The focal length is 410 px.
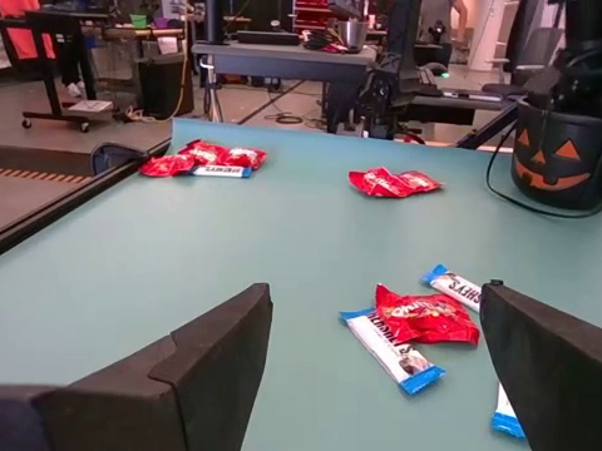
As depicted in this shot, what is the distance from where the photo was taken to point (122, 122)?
392.9 centimetres

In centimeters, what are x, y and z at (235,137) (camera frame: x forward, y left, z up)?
(78.0, 12.1, 16.6)

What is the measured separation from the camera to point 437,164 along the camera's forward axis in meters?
0.695

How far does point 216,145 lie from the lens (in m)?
0.684

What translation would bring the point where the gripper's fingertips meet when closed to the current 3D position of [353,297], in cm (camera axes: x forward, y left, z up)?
(25.1, -2.6, -4.4)

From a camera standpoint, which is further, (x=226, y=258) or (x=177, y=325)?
(x=226, y=258)

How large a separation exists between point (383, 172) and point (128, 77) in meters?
4.416

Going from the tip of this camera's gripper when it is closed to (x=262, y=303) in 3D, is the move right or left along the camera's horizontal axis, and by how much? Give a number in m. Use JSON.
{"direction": "left", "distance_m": 0.030}

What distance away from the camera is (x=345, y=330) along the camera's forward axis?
32.2 centimetres

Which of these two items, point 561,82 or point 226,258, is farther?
point 561,82

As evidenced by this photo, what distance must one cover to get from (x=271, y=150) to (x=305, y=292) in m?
0.416

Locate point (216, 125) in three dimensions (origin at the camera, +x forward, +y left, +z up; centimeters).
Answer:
(83.1, 16.6, 19.8)

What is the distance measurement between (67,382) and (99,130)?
3886mm

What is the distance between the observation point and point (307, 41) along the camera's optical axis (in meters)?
1.101

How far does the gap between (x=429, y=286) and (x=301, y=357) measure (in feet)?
0.499

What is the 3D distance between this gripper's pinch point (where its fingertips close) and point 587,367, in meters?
0.053

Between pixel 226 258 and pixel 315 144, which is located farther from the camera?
pixel 315 144

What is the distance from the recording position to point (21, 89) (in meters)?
4.700

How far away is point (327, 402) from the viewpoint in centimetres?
26.0

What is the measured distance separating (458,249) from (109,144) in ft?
1.676

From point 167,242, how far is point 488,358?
1.076 ft

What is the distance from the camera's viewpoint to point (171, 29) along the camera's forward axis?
4175mm

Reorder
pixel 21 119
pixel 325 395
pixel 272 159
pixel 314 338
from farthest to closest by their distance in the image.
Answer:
pixel 21 119 > pixel 272 159 > pixel 314 338 > pixel 325 395

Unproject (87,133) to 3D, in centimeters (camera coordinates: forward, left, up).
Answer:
(366.1, 181.7, 78.8)

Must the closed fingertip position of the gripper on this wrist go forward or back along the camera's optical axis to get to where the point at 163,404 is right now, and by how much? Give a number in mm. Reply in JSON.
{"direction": "back", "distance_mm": 51}

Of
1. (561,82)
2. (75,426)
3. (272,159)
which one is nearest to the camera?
(75,426)

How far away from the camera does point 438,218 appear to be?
0.508 m
